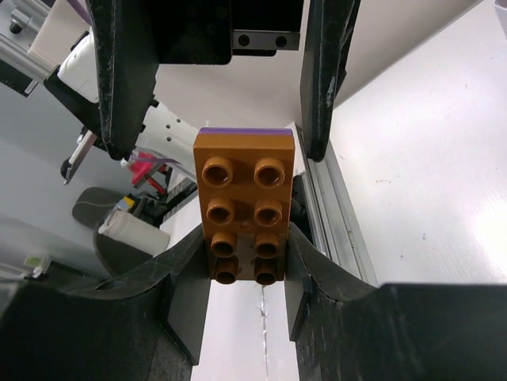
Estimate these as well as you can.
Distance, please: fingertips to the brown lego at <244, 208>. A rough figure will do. Distance is 4 centimeters.
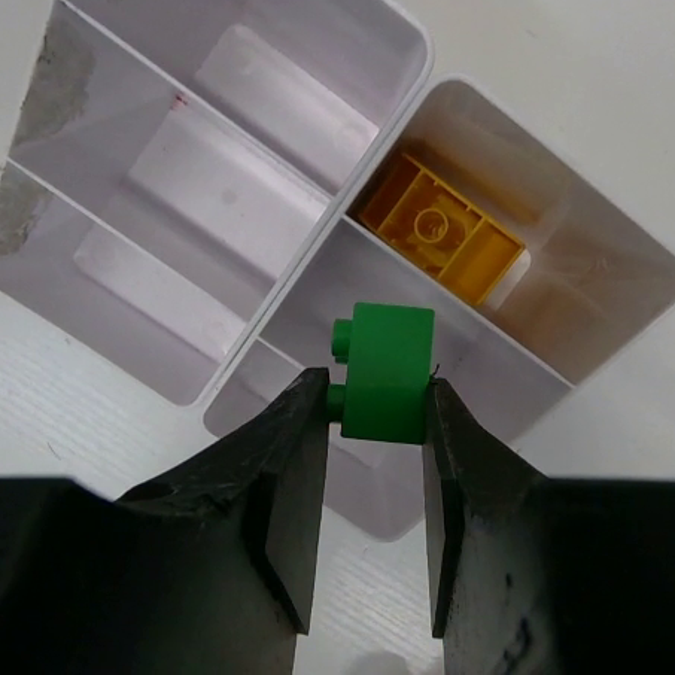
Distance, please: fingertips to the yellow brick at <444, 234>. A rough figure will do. Distance is 10 centimeters.
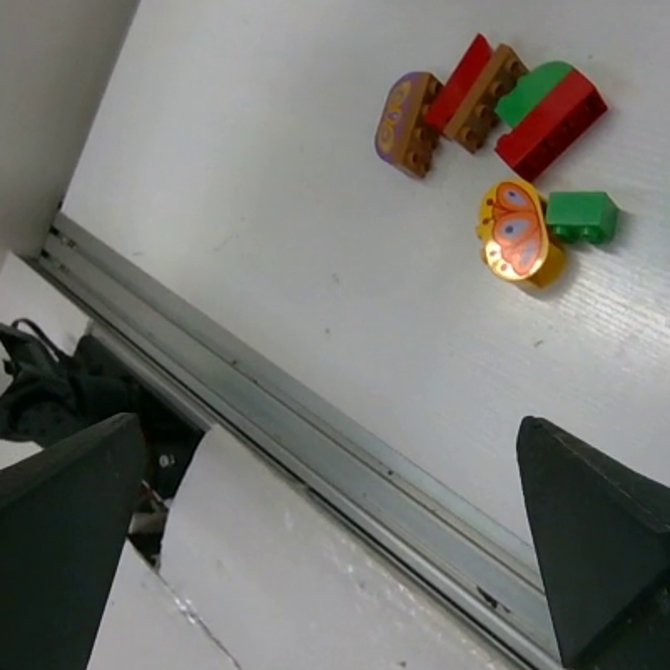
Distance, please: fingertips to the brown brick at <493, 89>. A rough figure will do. Distance is 33 centimeters.
